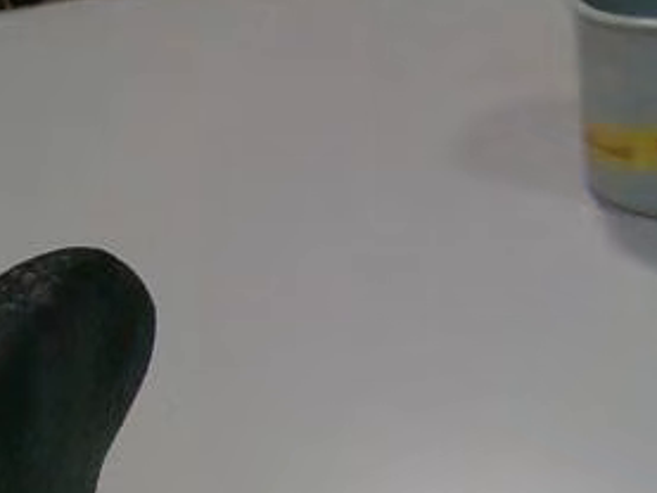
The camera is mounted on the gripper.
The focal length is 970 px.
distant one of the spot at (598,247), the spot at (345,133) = The spot at (345,133)
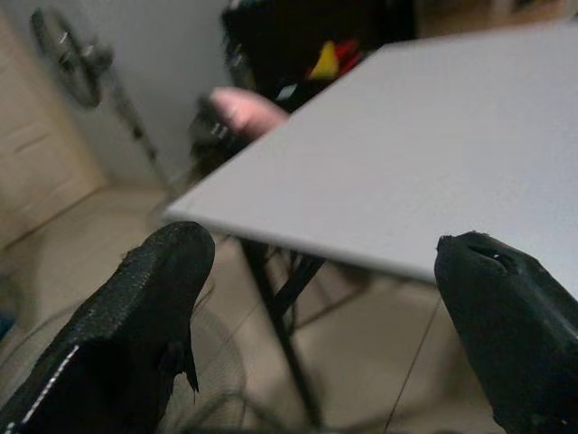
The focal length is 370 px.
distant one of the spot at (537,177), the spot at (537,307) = The spot at (537,177)
